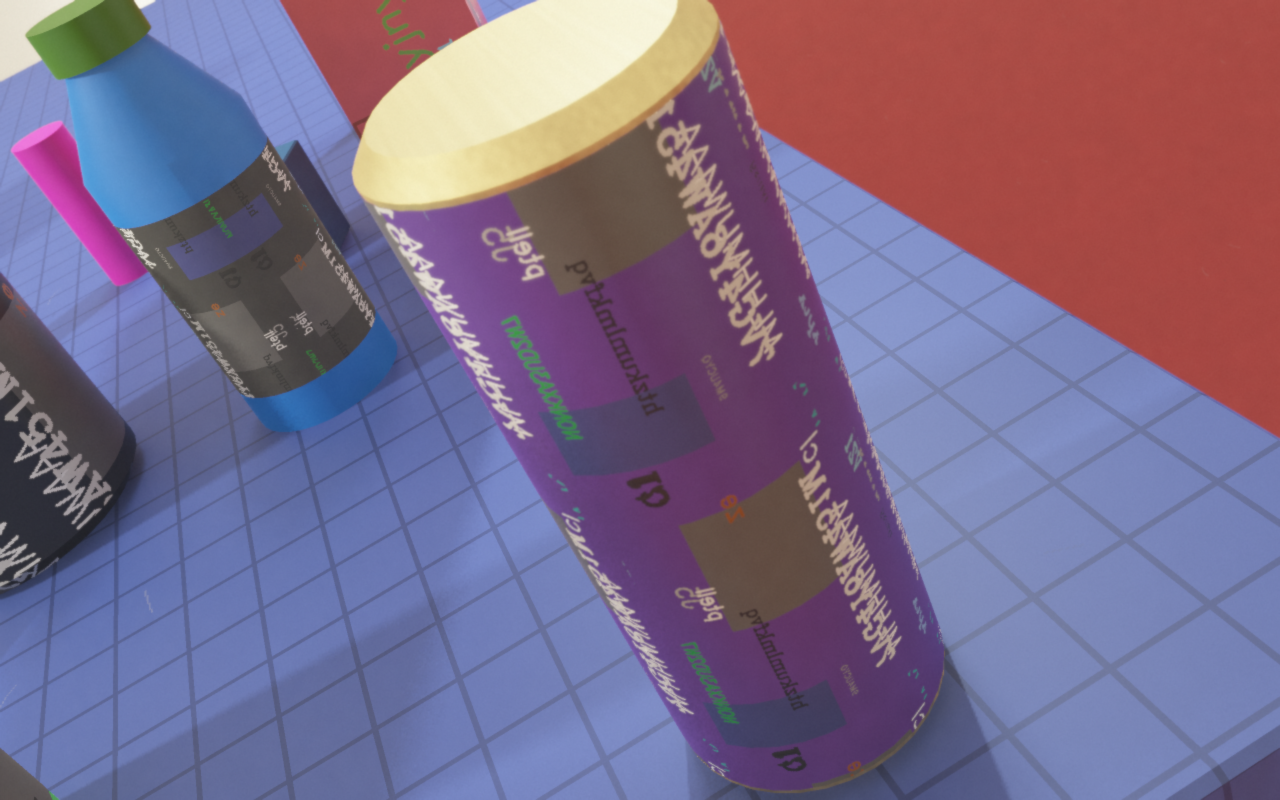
Check: the cylinder at 74,201 nearer than 0.3 m to camera? True or false?
False.

how far the bottle at 215,217 from the cylinder at 74,201
(in metres) Roughly is fine. Number only.
0.23

depth of the can at 664,373
(in metres) Roughly is fine. Number only.
0.16

please estimate depth for the bottle at 215,217
(in metres) Roughly is fine. Number only.
0.34

closer to camera: pixel 114,257 or pixel 188,442?
pixel 188,442

what's the real distance the can at 664,373 to pixel 80,350
(in metres) Roughly is fine. Number only.
0.43

What's the length of the vector from pixel 810,754 to pixel 1059,17? (in metres) Roughly is fine. Number only.
2.17

Tell me the distance from the viewpoint to pixel 1059,17. (in metres) Roughly is fine. Number only.
2.12

